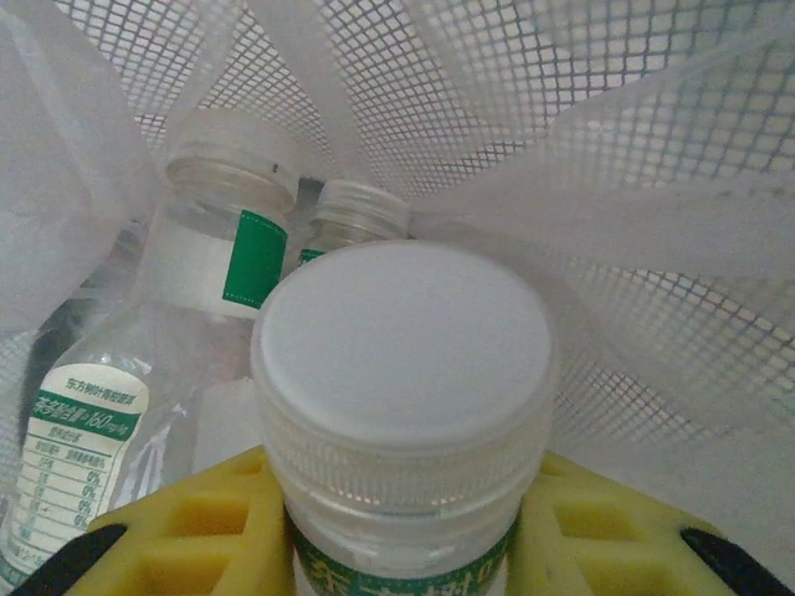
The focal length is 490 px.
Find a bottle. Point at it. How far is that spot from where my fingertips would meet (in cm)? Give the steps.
Where the fingertips would meet: at (402, 472), depth ≈ 9.4 cm
Bottle: at (404, 397), depth ≈ 5.5 cm
Forward = object depth - fingertip depth = 5.5 - 9.4 = -3.9 cm
Right of the fingertips ≈ 0.0 cm
Down from the fingertips ≈ -2.2 cm
Total distance = sqrt(forward^2 + right^2 + down^2) = sqrt((-3.9)^2 + 0.0^2 + (-2.2)^2) = 4.5 cm
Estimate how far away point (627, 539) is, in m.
0.063
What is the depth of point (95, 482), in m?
0.124
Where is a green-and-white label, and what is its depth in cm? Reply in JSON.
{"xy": [90, 406], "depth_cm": 12.6}
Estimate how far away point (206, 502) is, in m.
0.069
